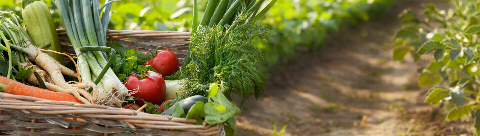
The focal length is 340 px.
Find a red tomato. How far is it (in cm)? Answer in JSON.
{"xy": [147, 87], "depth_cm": 59.3}
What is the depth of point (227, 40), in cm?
56.7
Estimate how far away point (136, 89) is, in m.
0.596
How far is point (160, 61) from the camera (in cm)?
67.5
